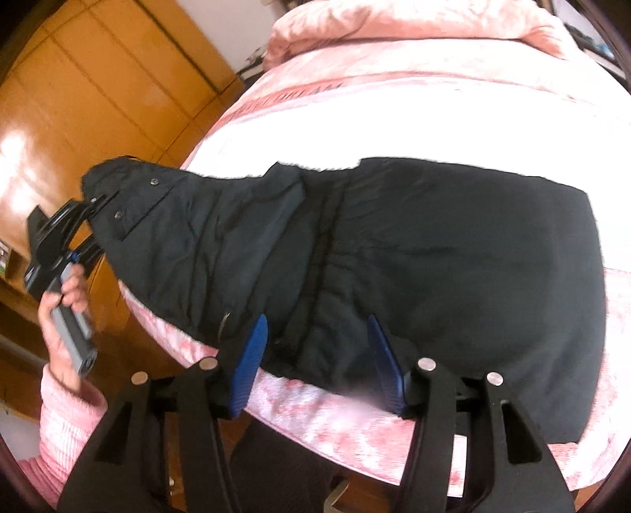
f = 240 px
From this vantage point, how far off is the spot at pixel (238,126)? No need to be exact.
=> About 58 centimetres.
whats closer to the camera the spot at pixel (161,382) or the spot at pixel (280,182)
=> The spot at pixel (161,382), it seems.
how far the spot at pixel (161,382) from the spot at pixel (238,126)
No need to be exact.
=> roughly 67 centimetres
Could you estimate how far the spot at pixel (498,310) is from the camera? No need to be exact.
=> Estimated at 12 centimetres.
